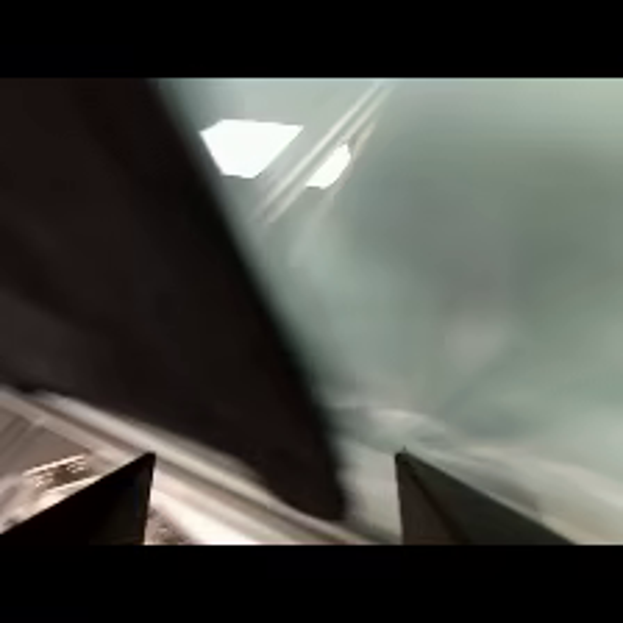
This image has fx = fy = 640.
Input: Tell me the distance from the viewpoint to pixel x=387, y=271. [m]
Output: About 0.150 m
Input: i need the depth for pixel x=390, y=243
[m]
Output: About 0.143 m
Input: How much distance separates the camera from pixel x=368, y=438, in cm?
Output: About 21.5 cm
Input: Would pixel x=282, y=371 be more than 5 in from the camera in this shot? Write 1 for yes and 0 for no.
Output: 1
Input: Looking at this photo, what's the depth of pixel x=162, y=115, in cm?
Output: About 15.1 cm
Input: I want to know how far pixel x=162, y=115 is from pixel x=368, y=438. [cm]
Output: About 12.2 cm
